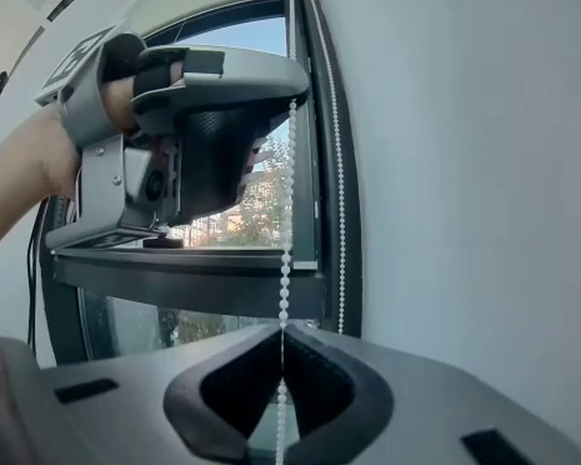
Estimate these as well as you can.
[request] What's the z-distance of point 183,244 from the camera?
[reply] 38.5 cm
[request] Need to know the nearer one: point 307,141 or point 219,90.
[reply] Point 219,90
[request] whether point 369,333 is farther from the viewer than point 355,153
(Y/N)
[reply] N
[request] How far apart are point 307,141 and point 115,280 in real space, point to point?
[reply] 43.6 cm
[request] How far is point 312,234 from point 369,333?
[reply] 13.7 cm
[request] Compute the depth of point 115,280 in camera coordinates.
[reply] 28.4 cm
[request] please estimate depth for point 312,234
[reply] 24.9 cm
